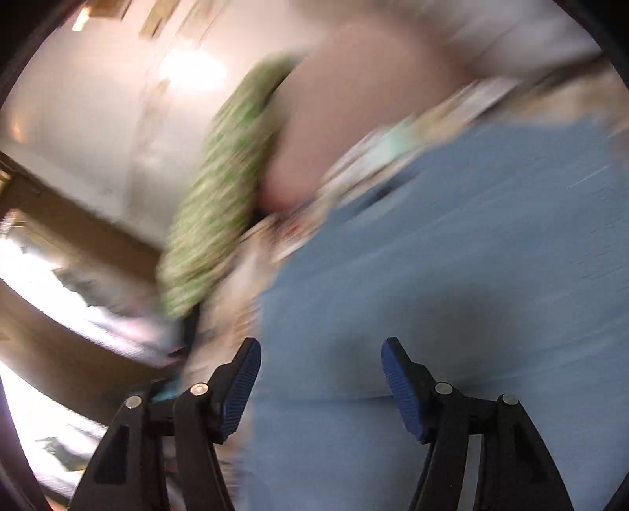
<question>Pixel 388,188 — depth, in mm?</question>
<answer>312</answer>
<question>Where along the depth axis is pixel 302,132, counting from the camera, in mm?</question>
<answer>370</answer>
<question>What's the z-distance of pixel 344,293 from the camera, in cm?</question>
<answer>28.5</answer>
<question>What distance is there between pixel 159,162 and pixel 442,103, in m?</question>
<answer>0.980</answer>
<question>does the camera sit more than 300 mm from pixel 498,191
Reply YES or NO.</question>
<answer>NO.</answer>
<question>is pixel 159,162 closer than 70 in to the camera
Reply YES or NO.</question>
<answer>YES.</answer>
